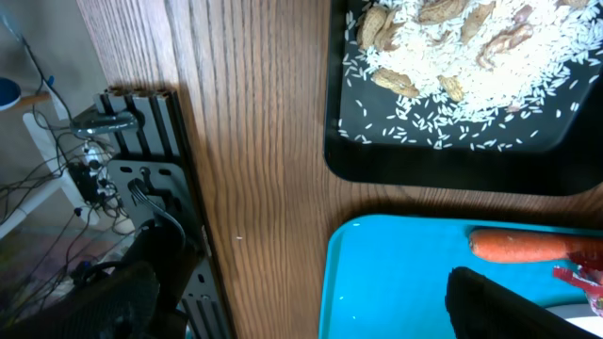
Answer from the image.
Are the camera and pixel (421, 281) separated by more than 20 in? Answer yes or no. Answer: No.
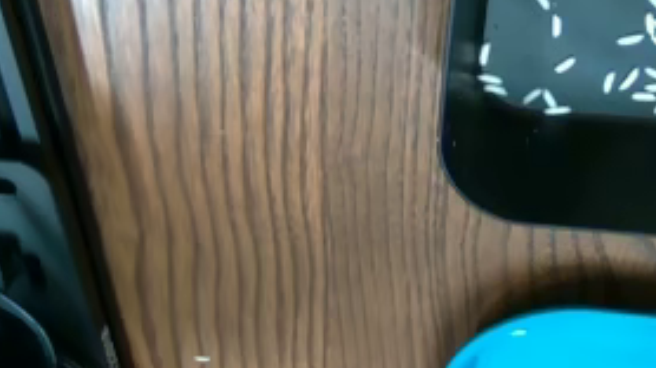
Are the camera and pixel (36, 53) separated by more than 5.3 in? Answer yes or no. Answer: Yes.
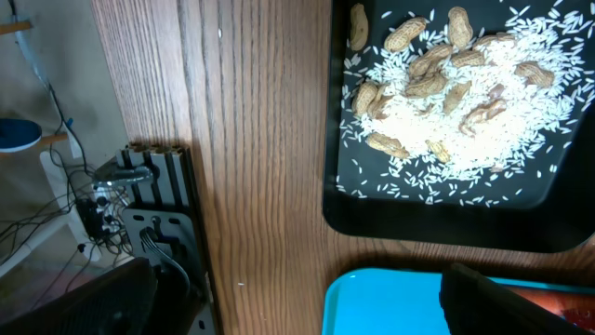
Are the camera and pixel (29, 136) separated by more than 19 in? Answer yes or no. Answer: Yes.
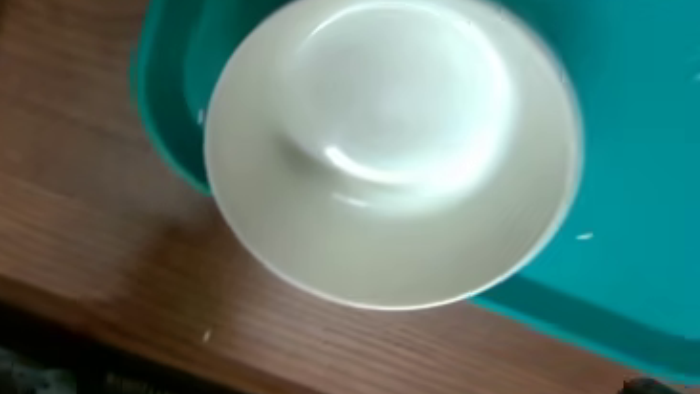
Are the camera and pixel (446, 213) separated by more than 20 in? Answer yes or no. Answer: No.
